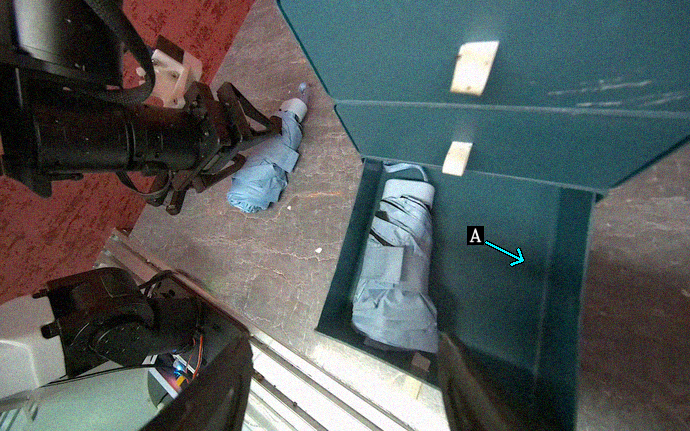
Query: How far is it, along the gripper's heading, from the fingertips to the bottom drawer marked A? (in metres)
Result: 0.126 m
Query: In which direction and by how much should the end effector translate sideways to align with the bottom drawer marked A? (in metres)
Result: right 0.172 m
